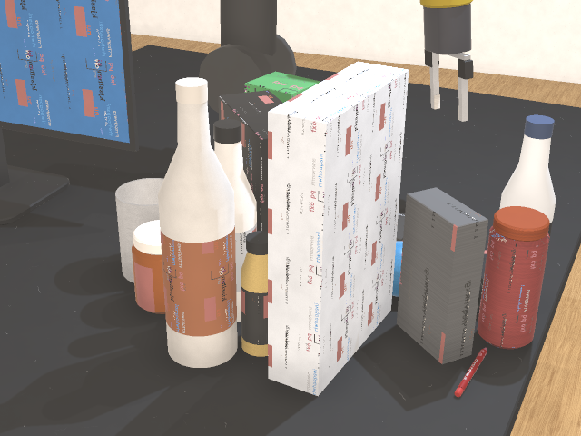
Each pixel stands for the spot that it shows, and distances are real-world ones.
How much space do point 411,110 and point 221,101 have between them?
2.291 ft

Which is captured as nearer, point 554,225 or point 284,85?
point 284,85

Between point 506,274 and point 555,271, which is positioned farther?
point 555,271

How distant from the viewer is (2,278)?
1061 mm

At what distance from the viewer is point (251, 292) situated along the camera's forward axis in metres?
0.885

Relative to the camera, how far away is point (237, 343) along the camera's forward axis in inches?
36.70

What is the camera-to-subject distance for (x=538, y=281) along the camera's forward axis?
899mm

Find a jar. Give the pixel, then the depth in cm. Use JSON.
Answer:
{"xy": [513, 276], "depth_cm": 88.9}

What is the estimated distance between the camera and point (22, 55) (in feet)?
3.768

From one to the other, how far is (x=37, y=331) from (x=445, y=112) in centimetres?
96.0

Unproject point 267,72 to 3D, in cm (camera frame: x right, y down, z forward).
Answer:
(-3.3, -20.7, 120.8)

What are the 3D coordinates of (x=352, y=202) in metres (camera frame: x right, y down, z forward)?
(0.060, -0.015, 0.821)

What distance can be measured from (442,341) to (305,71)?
3.572 ft

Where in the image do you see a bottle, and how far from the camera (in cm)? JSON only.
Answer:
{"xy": [255, 295], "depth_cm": 88.5}

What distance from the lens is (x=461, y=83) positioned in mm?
1106

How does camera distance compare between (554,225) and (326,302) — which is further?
(554,225)

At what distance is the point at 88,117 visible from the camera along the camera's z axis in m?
1.148

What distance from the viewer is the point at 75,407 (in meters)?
0.839

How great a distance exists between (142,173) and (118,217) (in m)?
0.338
